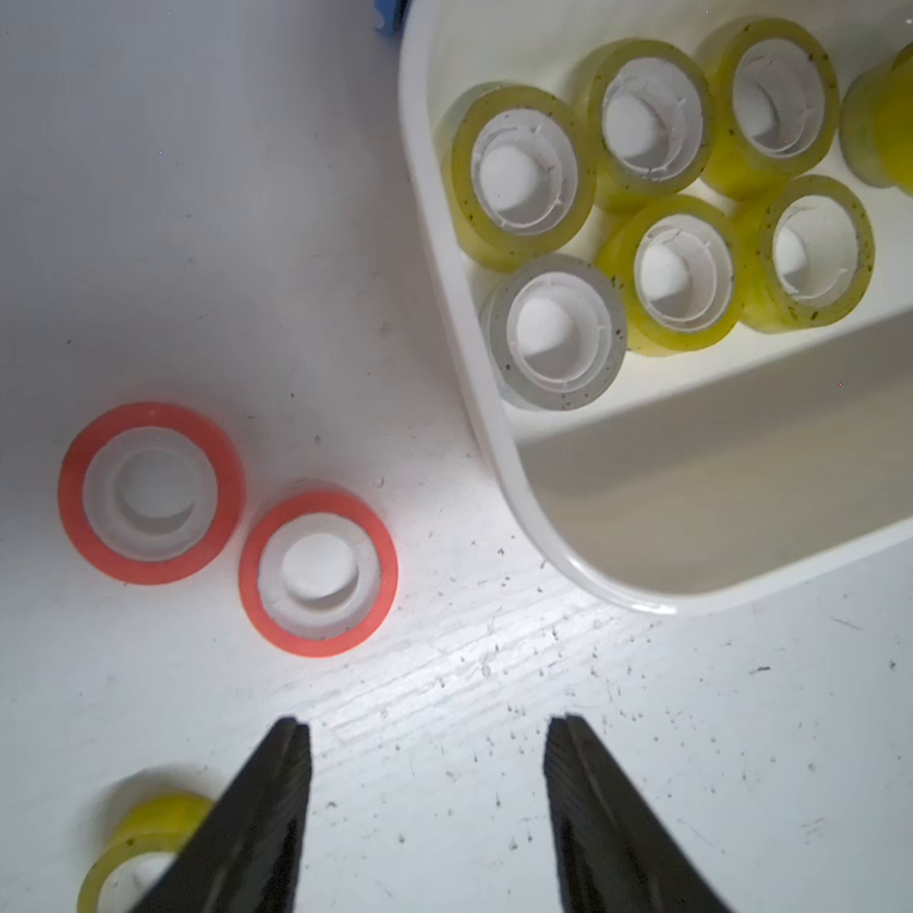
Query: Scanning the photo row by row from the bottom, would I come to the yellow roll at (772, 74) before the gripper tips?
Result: No.
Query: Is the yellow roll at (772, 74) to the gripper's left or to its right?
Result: Easy: right.
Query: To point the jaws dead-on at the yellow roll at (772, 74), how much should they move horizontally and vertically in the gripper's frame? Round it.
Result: Move 12 cm right and 12 cm up.
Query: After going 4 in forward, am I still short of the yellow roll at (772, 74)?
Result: Yes
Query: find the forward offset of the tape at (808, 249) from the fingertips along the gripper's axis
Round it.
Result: Roughly 14 cm ahead of the tips.
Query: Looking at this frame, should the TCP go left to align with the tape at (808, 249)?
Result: No
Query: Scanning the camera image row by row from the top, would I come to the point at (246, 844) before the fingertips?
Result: No.
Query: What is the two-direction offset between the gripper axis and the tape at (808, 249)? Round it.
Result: Move 14 cm right and 6 cm up.
